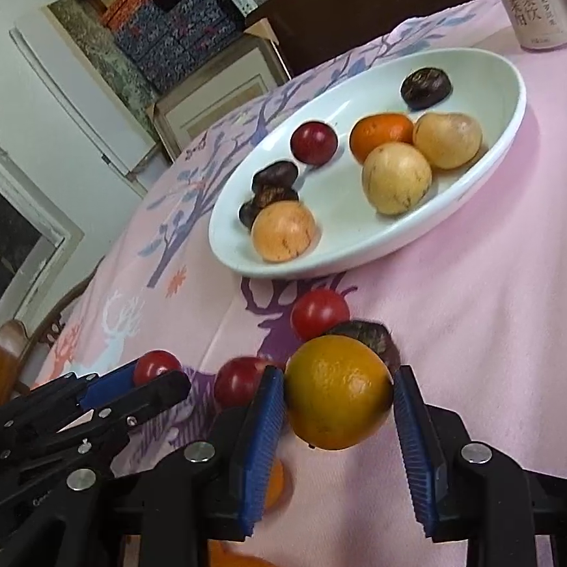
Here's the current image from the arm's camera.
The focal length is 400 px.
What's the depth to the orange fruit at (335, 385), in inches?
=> 4.5 in
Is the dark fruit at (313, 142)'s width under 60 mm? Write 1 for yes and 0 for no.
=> 1
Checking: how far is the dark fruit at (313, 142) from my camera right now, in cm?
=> 31.5 cm
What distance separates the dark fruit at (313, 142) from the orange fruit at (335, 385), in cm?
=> 24.6 cm
